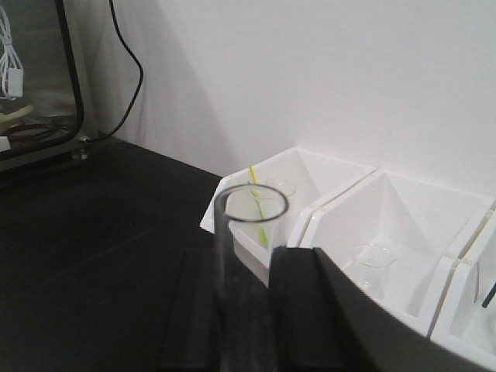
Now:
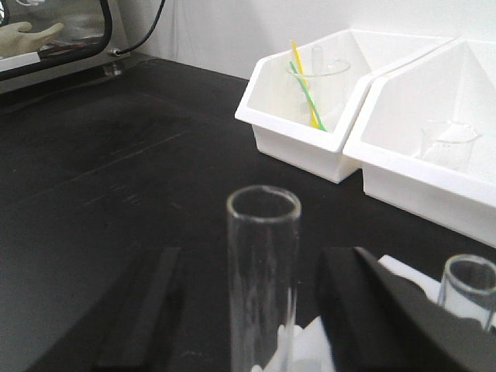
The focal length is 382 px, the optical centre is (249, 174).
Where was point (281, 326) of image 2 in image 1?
out of view
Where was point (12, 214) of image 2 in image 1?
out of view
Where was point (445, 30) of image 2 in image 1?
[369, 162]
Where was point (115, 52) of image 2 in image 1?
[85, 140]
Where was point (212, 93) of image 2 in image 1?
[176, 186]
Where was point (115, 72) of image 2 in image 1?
[82, 156]
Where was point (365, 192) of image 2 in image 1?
hidden
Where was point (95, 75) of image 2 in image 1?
[62, 159]
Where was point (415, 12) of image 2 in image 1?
[346, 145]
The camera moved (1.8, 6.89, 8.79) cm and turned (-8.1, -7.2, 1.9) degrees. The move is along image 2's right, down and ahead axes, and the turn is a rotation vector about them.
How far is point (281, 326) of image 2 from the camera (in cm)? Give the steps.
Same point in image 1: out of view, so can't triangulate
Estimated depth ≈ 12.3 cm
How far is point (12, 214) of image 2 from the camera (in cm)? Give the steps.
Same point in image 1: out of view, so can't triangulate
Estimated depth ≈ 42.9 cm
